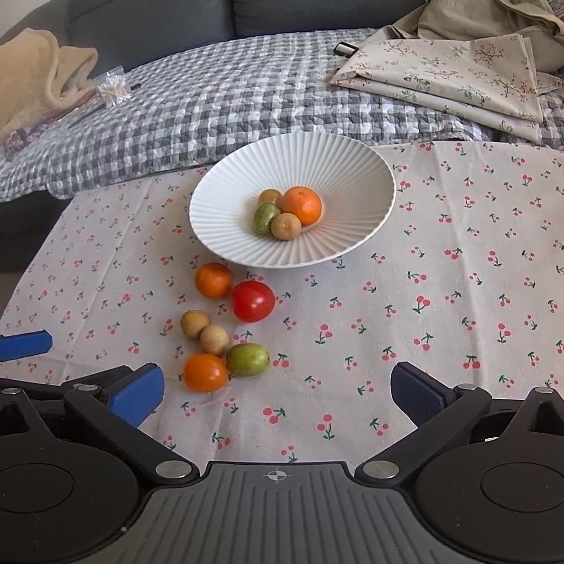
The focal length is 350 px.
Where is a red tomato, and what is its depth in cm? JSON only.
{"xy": [252, 296], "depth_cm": 30.5}
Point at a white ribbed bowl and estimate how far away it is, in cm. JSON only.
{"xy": [355, 185], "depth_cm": 36.8}
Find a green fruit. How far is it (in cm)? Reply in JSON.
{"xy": [247, 358], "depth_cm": 27.5}
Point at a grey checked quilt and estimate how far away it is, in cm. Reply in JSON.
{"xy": [199, 104], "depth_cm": 50.2}
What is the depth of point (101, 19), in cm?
78.9
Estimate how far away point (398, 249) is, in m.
0.331
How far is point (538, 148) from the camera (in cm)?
33.8
